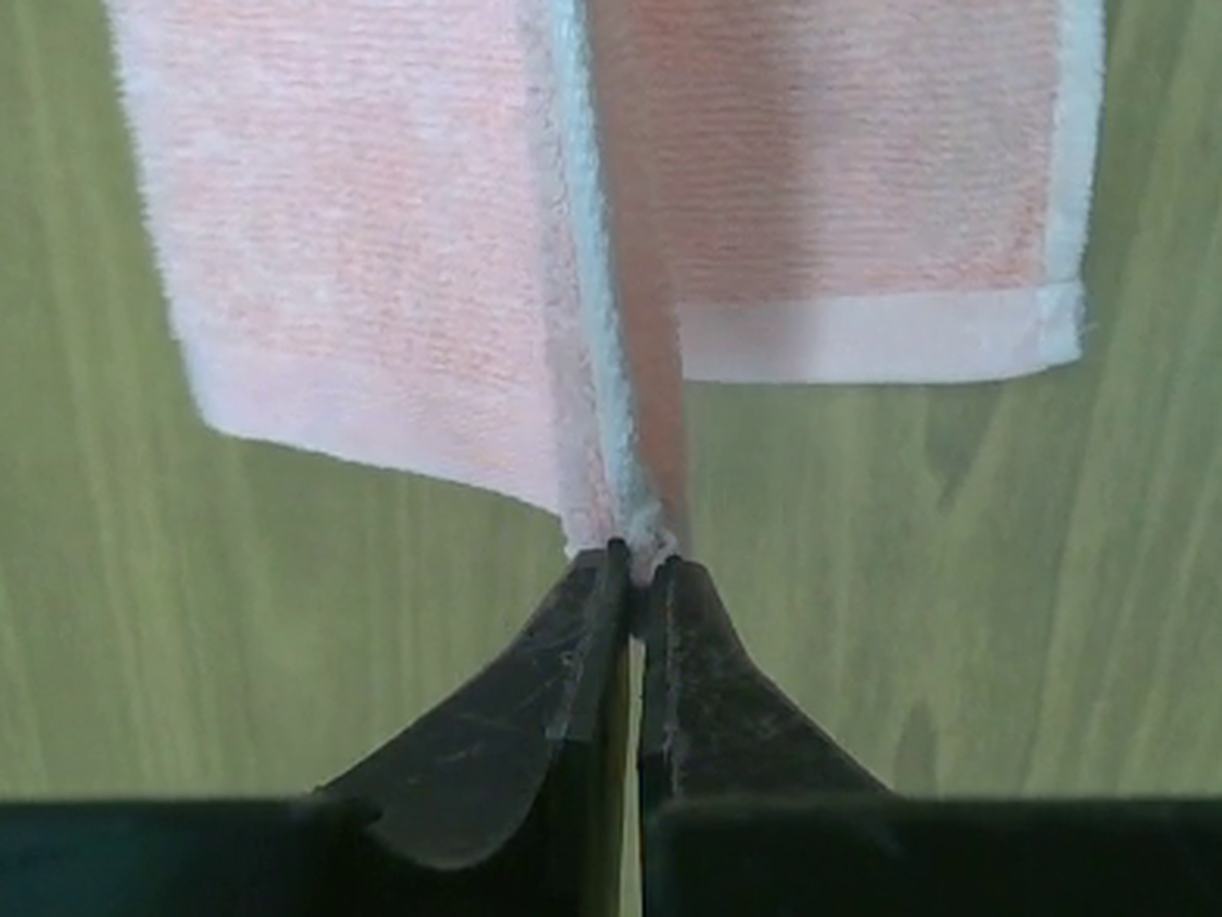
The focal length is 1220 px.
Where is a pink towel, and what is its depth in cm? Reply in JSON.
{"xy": [777, 92], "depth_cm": 20.2}
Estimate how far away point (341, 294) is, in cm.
23.0
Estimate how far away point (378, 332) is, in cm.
23.0
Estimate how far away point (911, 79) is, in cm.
19.8
